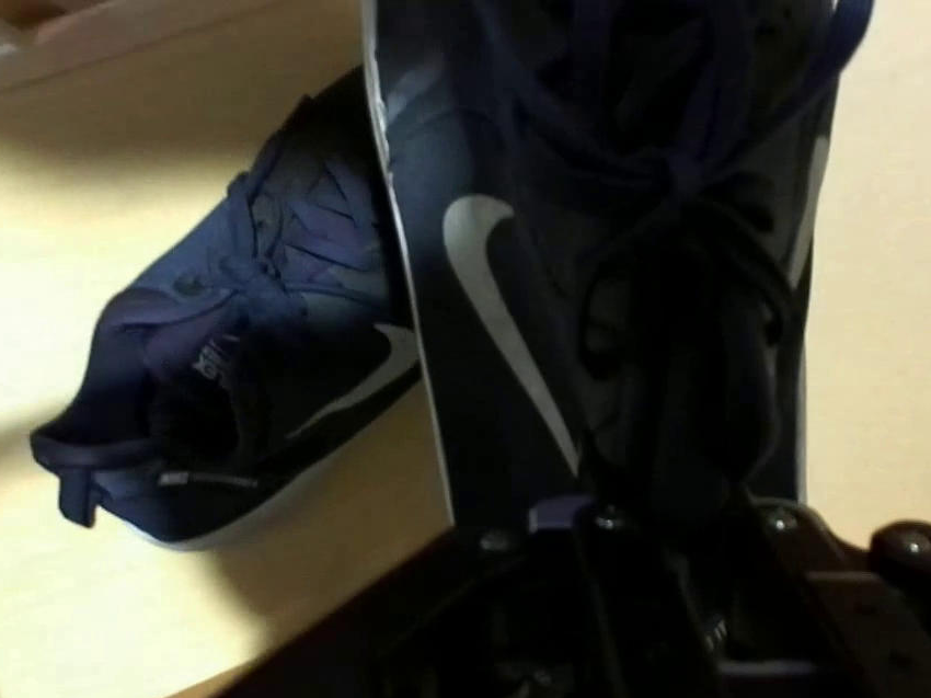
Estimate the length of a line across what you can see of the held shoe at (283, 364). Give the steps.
Real size ≈ 11.1 cm
Edge pixels: (166, 252), (357, 434)
Size in the image = √((357 - 166)² + (434 - 252)²) = 264 px
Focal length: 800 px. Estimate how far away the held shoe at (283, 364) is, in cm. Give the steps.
Distance from the camera = focal length × real size / size in the image = 800 × 11.1 / 264 = 33.6 cm
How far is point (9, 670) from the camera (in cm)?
45.7
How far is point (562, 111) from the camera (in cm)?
14.6
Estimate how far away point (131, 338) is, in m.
0.323
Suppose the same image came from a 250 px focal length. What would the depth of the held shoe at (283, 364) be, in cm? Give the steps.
Distance from the camera = focal length × real size / size in the image = 250 × 11.1 / 264 = 10.5 cm
